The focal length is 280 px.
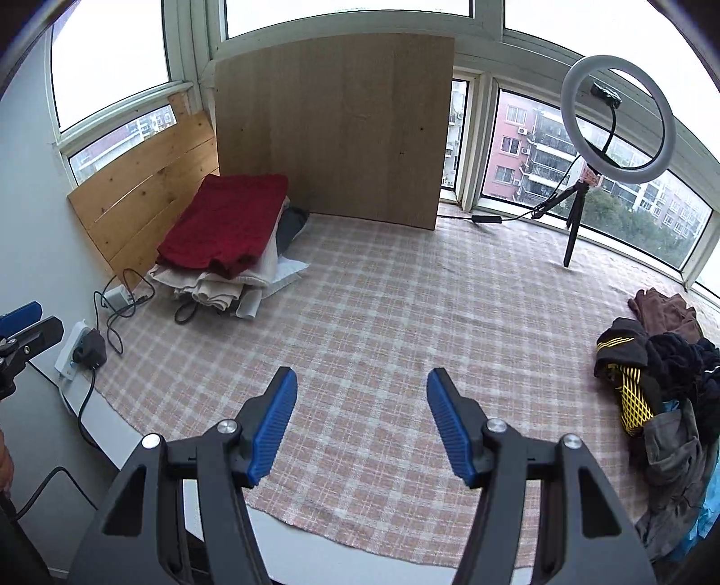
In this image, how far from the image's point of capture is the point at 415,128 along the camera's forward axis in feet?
1.451

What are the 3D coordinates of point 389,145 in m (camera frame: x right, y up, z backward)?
(0.057, 0.301, -0.474)

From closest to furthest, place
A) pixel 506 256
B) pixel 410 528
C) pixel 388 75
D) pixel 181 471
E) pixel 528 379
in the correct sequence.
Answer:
pixel 181 471, pixel 410 528, pixel 528 379, pixel 388 75, pixel 506 256

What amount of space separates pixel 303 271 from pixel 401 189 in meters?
0.255

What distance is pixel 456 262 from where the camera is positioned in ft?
1.596

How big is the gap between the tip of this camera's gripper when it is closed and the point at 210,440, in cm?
7.7

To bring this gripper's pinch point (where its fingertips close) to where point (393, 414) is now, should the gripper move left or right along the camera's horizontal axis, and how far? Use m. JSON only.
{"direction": "right", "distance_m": 0.038}

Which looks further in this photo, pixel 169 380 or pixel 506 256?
pixel 506 256

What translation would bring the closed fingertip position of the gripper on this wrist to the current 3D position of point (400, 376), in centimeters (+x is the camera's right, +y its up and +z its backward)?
(5.0, -5.9, -21.5)

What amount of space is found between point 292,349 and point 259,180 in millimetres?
358

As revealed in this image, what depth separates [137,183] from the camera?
16.97 inches

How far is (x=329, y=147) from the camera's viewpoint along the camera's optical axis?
0.508 meters

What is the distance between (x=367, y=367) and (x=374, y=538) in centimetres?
21.7

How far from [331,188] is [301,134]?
0.461 ft

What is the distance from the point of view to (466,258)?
49.4cm

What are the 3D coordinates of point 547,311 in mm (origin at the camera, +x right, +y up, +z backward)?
(325, -17, -403)

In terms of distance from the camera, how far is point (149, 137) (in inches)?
16.63

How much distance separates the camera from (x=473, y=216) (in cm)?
56.3

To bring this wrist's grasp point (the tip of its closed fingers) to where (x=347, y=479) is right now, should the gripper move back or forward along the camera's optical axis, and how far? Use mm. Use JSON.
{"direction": "forward", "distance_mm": 129}

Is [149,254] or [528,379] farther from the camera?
[149,254]

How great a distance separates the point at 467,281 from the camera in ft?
1.492

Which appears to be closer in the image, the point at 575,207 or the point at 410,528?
the point at 410,528

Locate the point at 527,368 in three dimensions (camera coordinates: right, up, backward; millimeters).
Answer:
(240, -96, -338)

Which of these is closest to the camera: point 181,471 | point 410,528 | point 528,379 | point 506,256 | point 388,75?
point 181,471

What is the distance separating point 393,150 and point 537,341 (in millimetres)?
429

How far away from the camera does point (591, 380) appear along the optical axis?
30.9 cm

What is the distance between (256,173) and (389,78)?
375mm
